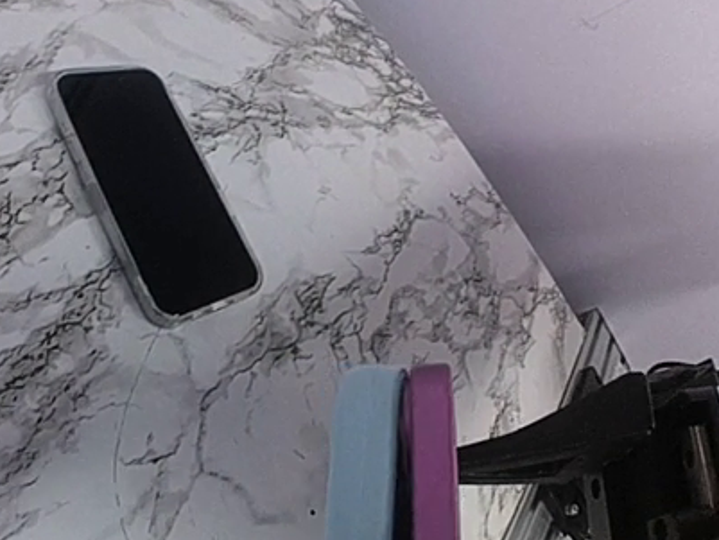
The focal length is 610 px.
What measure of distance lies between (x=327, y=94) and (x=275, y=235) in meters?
0.171

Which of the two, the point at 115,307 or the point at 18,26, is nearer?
the point at 115,307

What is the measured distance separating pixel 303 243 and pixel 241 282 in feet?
0.235

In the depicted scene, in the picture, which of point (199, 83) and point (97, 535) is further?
point (199, 83)

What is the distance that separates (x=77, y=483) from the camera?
0.214 metres

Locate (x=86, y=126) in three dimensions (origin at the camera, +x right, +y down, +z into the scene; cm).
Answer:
(-13.7, -7.4, 28.1)

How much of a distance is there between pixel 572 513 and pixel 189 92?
0.433 metres

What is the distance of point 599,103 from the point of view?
23.89 inches

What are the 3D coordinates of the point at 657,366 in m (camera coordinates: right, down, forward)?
(0.360, 0.112, 0.666)

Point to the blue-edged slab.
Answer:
[384, 530]

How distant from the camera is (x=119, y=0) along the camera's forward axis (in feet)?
1.167

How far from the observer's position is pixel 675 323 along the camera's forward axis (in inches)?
25.68

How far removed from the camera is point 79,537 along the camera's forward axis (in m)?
0.203

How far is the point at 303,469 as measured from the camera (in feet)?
0.970

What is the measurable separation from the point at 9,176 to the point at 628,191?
1.961 feet

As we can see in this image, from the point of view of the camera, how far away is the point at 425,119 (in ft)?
1.895

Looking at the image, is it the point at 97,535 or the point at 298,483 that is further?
the point at 298,483

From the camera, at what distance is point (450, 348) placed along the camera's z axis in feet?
1.415
